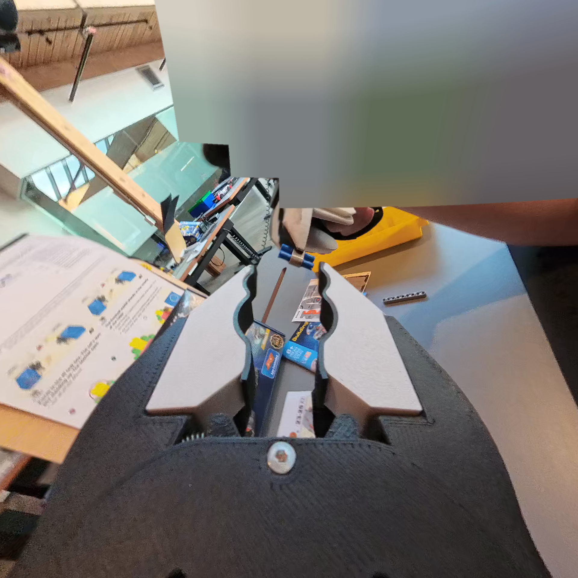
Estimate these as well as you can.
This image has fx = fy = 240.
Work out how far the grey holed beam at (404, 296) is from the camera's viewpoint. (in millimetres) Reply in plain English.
The grey holed beam at (404, 296) has a depth from the camera of 413 millimetres.

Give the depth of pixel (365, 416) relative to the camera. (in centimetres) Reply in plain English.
The z-distance from the camera to pixel (365, 416) is 6.3 centimetres.

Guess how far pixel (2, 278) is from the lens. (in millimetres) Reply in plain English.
From the viewpoint of this photo, pixel (2, 278) is 409 millimetres away.

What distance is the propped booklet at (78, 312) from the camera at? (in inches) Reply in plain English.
The propped booklet at (78, 312) is at a depth of 16.3 inches.

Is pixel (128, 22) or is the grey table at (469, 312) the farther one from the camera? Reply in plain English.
Of pixel (128, 22) and the grey table at (469, 312), the one sitting further away is pixel (128, 22).

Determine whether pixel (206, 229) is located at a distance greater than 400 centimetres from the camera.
nope

